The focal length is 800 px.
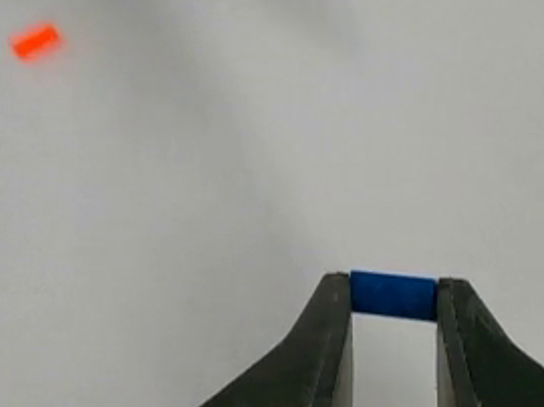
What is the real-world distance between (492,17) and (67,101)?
0.743ft

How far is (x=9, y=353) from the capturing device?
15.29 inches

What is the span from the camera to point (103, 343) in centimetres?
38.1

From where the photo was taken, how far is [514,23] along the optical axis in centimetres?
40.1

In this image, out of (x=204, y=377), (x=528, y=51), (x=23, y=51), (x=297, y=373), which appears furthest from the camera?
(x=23, y=51)

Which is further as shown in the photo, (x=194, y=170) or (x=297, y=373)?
(x=194, y=170)

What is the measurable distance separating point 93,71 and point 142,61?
0.085 feet

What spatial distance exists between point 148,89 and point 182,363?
14.5 cm

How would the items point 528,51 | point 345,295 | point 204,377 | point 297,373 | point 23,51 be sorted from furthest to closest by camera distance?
point 23,51 → point 528,51 → point 204,377 → point 345,295 → point 297,373

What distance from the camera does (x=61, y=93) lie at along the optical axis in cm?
43.6

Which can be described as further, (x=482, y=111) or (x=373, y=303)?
(x=482, y=111)

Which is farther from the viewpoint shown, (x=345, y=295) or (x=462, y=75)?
(x=462, y=75)

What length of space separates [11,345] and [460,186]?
22.1cm

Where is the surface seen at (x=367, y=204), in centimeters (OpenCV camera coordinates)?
(4.6, 0.0, 38.1)

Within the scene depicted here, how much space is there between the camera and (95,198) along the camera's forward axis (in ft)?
1.342

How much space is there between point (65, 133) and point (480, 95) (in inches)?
8.34

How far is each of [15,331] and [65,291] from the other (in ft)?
0.092

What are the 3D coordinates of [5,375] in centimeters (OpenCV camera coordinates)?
(-11.8, 7.7, 38.5)

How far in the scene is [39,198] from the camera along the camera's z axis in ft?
1.361

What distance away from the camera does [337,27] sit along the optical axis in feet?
1.377

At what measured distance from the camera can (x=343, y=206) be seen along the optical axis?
0.383 meters

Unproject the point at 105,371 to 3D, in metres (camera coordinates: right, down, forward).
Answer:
(-0.073, 0.075, 0.376)

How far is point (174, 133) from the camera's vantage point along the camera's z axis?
414 mm
